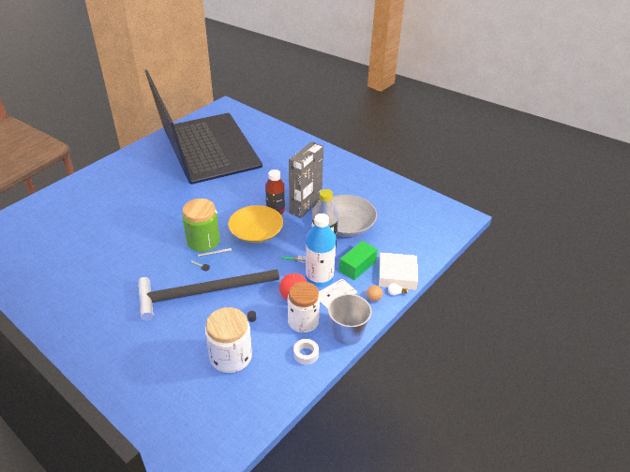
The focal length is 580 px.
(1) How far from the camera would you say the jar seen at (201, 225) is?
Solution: 135 centimetres.
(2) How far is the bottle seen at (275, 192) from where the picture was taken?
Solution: 148 centimetres.
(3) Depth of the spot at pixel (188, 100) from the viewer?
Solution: 240 centimetres.
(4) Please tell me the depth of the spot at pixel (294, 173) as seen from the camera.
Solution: 144 centimetres.
